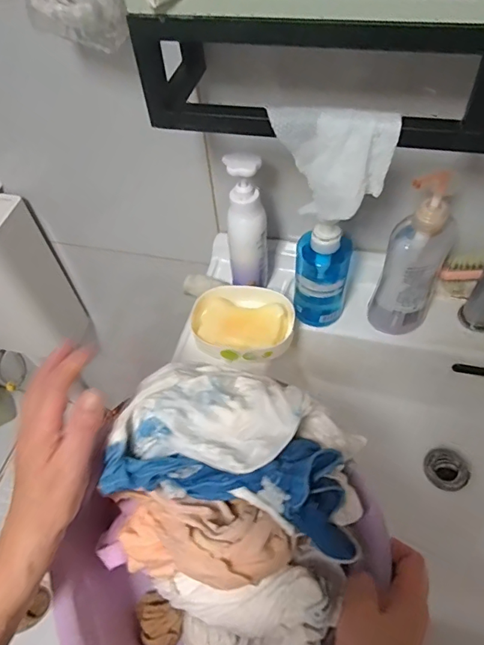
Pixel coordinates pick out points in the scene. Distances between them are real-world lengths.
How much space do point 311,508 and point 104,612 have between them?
0.235 metres

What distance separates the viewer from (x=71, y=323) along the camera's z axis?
3.376ft

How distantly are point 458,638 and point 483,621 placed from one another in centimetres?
3.9

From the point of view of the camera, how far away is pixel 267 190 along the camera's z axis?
64.9cm

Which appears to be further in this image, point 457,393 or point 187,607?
point 457,393

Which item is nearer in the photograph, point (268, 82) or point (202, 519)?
point (202, 519)

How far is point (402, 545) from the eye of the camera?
1.228 feet

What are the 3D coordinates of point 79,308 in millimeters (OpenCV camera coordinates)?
(-361, -30, 1028)

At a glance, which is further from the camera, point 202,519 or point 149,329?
point 149,329

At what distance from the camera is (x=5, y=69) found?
2.671 ft

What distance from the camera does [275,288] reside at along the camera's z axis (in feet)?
2.346

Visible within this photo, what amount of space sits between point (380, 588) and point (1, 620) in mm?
276

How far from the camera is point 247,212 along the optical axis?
58.4 cm

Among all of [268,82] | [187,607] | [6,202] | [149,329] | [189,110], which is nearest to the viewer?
[187,607]

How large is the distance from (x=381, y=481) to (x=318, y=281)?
321 mm

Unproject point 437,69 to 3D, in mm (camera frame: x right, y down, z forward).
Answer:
(254, -328, 600)

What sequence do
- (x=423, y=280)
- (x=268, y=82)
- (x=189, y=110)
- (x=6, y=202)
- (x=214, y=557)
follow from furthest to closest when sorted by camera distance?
(x=6, y=202), (x=268, y=82), (x=423, y=280), (x=189, y=110), (x=214, y=557)

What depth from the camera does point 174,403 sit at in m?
0.356

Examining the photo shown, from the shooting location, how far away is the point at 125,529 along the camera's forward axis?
0.398 metres

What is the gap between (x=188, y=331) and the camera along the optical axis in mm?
650

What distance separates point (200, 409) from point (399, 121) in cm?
29.6

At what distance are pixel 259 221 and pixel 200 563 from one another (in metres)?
0.399

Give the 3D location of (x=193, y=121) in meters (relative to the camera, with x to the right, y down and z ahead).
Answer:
(-0.047, -0.197, 0.452)
